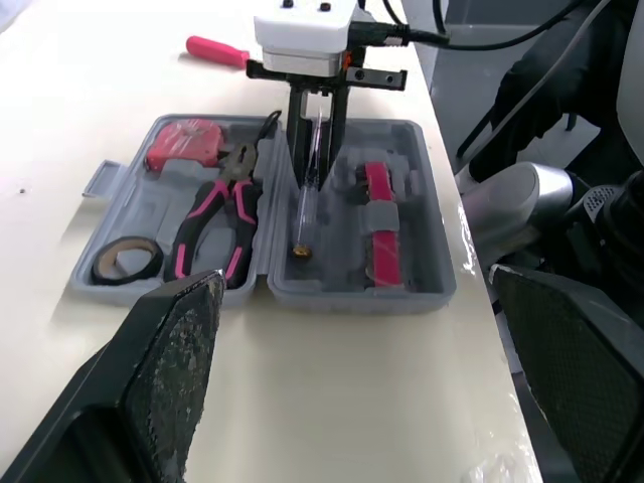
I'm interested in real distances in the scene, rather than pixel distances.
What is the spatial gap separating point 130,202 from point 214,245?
89 mm

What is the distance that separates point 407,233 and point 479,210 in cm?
23.3

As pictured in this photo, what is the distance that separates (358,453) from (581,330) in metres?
0.171

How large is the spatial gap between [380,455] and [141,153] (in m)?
0.288

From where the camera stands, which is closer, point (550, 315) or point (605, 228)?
point (550, 315)

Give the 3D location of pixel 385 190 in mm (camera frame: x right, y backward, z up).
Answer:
(47, -297, 39)

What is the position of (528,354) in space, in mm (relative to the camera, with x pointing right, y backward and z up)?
(46, -87, -25)

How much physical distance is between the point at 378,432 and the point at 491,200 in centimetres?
34.0

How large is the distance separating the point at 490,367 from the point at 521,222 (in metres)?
0.249

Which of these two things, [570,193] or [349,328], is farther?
[570,193]

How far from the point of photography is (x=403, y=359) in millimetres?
239

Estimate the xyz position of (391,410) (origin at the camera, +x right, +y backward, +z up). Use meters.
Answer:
(0.039, -0.221, -0.094)

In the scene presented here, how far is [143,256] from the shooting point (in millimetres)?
268

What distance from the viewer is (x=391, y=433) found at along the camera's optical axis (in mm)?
214

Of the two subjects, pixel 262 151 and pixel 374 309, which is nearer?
pixel 374 309

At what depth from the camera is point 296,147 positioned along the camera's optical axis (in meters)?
0.279

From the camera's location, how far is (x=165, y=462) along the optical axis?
64 millimetres

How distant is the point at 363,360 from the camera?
0.238 meters

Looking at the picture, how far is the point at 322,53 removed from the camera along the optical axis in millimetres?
193

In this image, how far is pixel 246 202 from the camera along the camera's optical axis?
28.2 centimetres

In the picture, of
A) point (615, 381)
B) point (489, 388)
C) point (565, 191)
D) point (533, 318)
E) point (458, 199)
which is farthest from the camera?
point (565, 191)

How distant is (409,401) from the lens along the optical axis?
224 mm

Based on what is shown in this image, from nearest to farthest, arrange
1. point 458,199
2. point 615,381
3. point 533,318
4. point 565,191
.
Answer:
point 615,381, point 533,318, point 458,199, point 565,191
